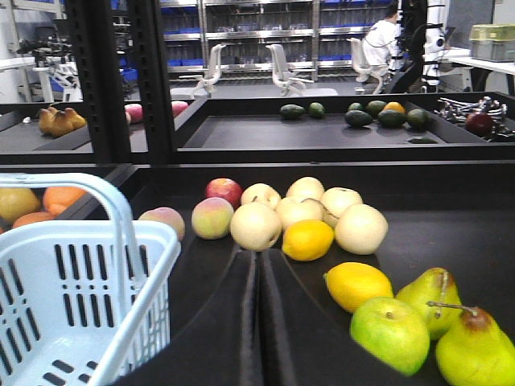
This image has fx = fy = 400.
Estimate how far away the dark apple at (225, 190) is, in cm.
80.0
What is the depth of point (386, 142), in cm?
120.2
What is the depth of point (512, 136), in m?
1.15
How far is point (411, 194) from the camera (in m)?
0.86
